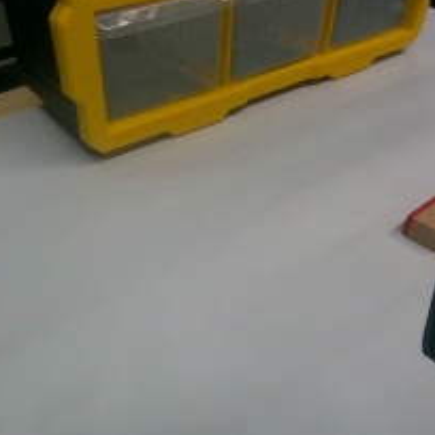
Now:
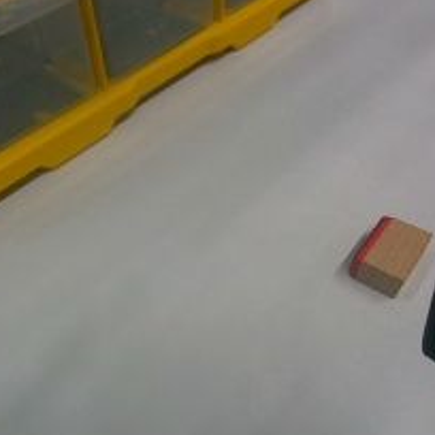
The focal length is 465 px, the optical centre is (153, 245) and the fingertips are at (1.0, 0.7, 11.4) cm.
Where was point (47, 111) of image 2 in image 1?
[178, 94]
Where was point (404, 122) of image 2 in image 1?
out of view
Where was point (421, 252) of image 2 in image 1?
out of view
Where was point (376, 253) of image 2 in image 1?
[427, 215]
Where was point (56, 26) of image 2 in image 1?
[196, 38]
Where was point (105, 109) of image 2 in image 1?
[224, 99]
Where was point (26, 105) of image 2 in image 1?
[162, 89]
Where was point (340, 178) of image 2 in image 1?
[405, 171]
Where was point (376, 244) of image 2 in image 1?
[428, 210]
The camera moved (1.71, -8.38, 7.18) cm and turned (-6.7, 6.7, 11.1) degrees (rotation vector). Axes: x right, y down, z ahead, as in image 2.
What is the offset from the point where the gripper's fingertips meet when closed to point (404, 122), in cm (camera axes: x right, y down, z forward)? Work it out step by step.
Same point in image 1: out of view, so can't triangulate
Depth by eye ≈ 30.3 cm
Right of the camera ≈ 16.5 cm
Down from the camera ≈ -8.1 cm
Offset = (right, down, depth) − fingertips = (16.5, -8.1, 30.3) − (1.0, 0.7, 11.4) = (15.5, -8.8, 18.9) cm
Between the fingers? no
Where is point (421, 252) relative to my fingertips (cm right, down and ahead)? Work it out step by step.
Same point in image 1: out of view, so can't triangulate
Depth by eye ≈ 21.9 cm
Right of the camera = (x − centre x) × depth / focal length = (421 − 153) × 21.9 / 465 = 12.6 cm
Down from the camera = (y − centre y) × depth / focal length = (252 − 245) × 21.9 / 465 = 0.3 cm
Offset = (right, down, depth) − fingertips = (12.6, 0.3, 21.9) − (1.0, 0.7, 11.4) = (11.6, -0.4, 10.5) cm
Between the fingers? no
